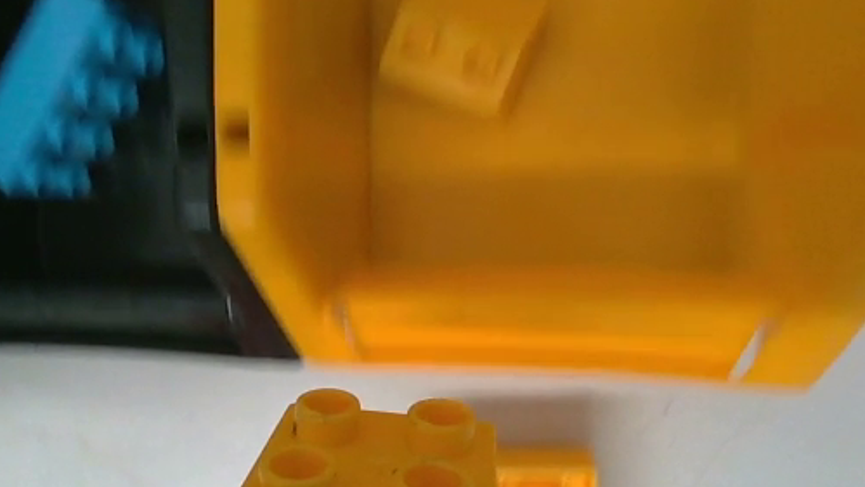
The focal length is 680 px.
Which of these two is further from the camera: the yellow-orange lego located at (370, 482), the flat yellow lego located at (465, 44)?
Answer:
flat yellow lego
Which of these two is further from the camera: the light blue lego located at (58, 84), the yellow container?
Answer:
light blue lego
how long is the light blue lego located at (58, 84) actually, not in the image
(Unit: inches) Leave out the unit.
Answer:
2.6
